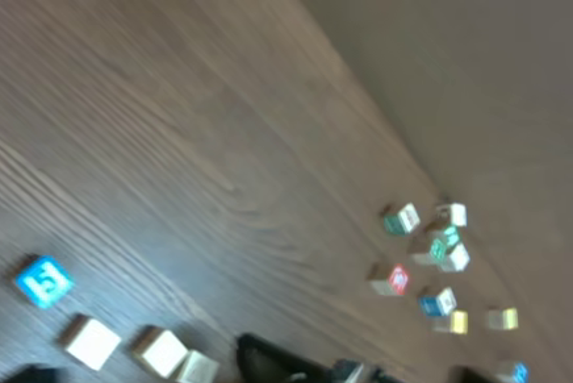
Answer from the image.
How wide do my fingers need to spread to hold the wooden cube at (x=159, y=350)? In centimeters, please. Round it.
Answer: roughly 4 centimeters
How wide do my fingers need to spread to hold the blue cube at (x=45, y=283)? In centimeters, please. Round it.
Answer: roughly 3 centimeters
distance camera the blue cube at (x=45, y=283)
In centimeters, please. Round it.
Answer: roughly 31 centimeters
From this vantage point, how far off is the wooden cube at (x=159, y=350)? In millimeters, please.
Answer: roughly 355 millimeters
